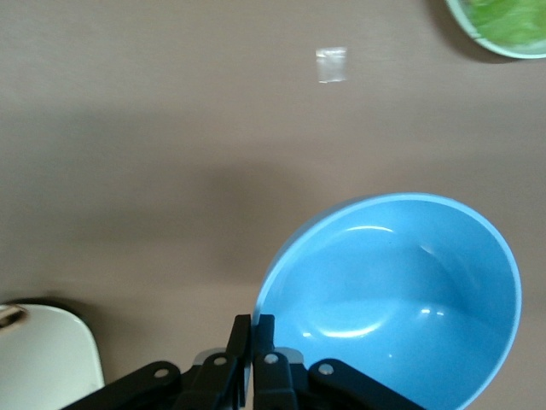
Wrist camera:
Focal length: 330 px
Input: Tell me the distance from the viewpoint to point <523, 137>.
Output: The camera is 33.9 centimeters from point <523, 137>.
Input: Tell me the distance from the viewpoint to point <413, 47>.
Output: The camera is 30.4 centimeters from point <413, 47>.
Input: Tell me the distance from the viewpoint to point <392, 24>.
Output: The camera is 29.6 centimeters from point <392, 24>.
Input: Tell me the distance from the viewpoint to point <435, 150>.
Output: The camera is 34.0 centimeters from point <435, 150>.
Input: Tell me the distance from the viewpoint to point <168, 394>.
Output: The camera is 10.6 centimeters from point <168, 394>.
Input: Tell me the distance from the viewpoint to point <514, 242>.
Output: The camera is 38.3 centimeters from point <514, 242>.
